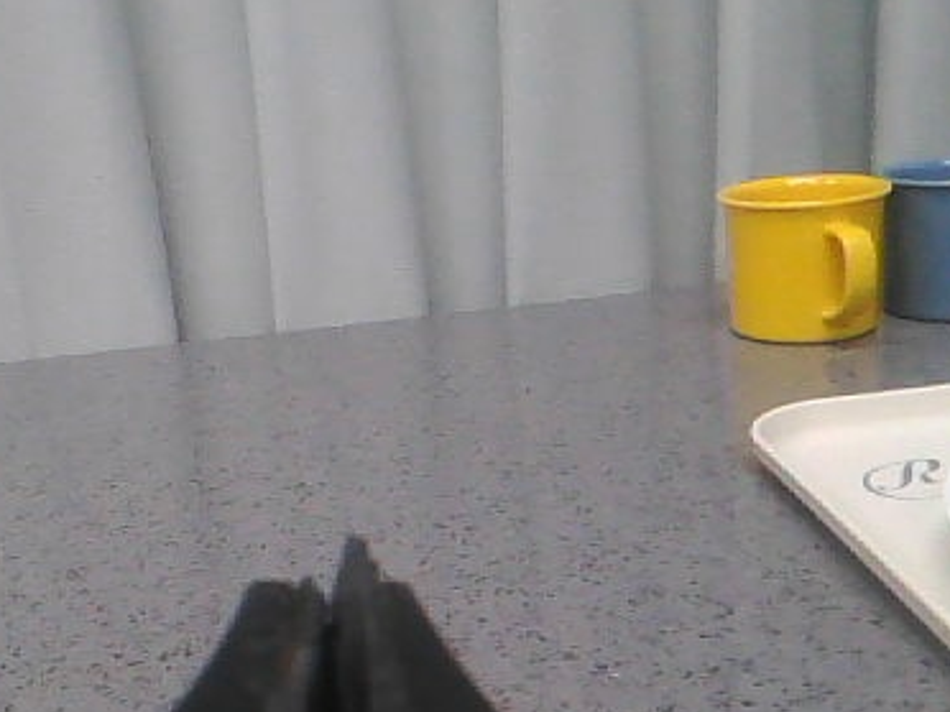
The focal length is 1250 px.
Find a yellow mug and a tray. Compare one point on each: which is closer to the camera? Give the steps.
Yellow mug: pixel (805, 230), depth: about 57.1 cm
Tray: pixel (869, 460), depth: about 44.1 cm
Compare the depths: 44.1 < 57.1
Closer: tray
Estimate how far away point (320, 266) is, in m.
0.715
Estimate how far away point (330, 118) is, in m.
0.691
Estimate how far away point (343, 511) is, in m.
0.454
